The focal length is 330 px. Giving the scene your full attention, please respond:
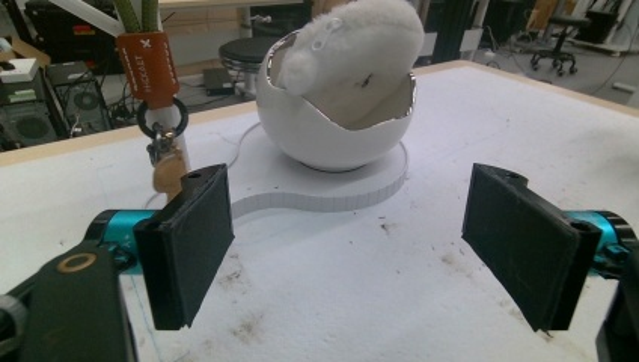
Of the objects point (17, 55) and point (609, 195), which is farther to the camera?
point (17, 55)

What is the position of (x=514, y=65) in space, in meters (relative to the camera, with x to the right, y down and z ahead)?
(1.834, -1.087, 3.055)

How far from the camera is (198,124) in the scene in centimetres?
38.4

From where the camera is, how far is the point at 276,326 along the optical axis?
18.5 cm

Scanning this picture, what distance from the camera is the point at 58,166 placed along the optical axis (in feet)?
0.977

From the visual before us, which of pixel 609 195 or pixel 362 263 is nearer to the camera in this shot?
pixel 362 263

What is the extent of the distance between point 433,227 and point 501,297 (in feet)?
0.228

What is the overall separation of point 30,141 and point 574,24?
13.552 feet

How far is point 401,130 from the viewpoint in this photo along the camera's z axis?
264mm

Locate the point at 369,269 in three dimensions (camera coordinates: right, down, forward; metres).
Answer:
(0.034, 0.060, 0.222)

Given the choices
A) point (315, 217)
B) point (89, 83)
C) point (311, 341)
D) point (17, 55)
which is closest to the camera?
point (311, 341)

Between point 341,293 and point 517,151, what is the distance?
0.946 ft

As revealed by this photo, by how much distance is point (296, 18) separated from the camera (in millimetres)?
2366

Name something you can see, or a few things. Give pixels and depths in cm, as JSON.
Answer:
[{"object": "wooden charm", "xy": [168, 171], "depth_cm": 21.2}, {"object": "orange tag", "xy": [148, 64], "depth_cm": 17.7}]

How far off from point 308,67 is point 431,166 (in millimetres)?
182

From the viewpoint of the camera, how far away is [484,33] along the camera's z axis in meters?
3.293

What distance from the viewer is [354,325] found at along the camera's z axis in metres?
0.188

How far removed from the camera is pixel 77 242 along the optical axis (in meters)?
0.227
